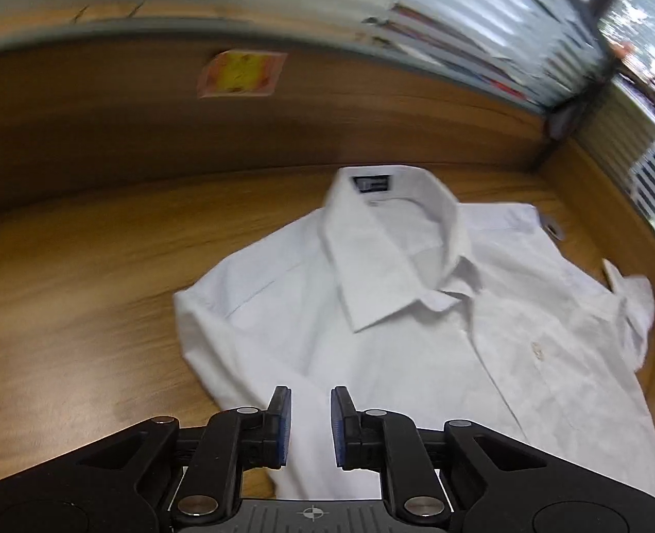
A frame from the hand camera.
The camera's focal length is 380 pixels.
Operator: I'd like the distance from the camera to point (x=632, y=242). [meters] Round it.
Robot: roughly 0.60 meters
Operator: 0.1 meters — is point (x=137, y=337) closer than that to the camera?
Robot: no
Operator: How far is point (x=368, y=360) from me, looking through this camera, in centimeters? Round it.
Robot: roughly 26 centimeters
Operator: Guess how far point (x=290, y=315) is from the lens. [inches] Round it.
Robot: roughly 10 inches
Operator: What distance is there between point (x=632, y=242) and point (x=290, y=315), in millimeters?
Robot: roughly 725 millimeters
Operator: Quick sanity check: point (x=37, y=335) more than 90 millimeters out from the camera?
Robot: yes
